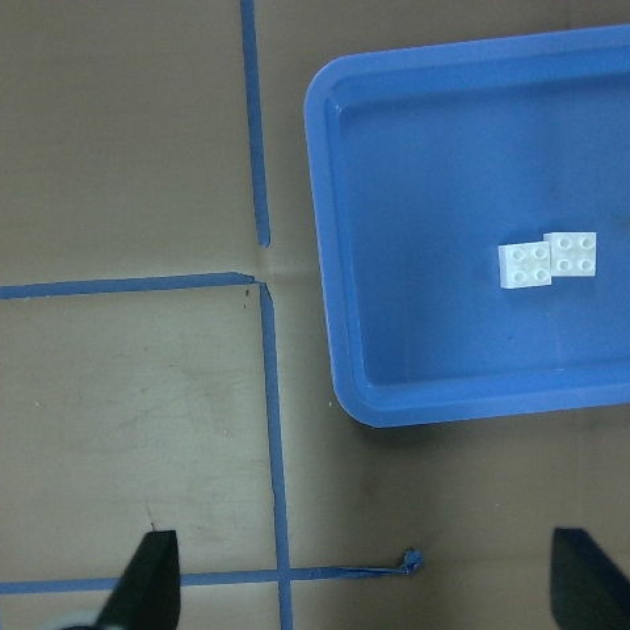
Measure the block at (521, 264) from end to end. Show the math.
True span ≈ 3.5 cm
Edges: (500, 266), (549, 263)
Span in pixels = sqrt((549 - 500)^2 + (266 - 263)^2) = 49 px
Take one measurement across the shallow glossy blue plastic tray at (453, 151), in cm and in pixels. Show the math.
True span ≈ 26.5 cm
Edges: (517, 37), (557, 407)
Span in pixels = sqrt((557 - 517)^2 + (407 - 37)^2) = 372 px
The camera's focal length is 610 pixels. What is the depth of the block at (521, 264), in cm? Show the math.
Distance = focal length * true span / span in pixels = 610 * 3.5 / 49 = 43.6 cm
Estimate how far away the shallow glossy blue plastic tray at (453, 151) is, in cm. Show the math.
Distance = focal length * true span / span in pixels = 610 * 26.5 / 372 = 43.5 cm
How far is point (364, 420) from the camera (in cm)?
45.0
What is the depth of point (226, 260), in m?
0.469
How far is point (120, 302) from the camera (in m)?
0.473
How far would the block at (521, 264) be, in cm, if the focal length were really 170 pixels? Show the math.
Distance = focal length * true span / span in pixels = 170 * 3.5 / 49 = 12.1 cm
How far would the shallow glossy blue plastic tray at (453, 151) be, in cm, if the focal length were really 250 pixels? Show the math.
Distance = focal length * true span / span in pixels = 250 * 26.5 / 372 = 17.8 cm
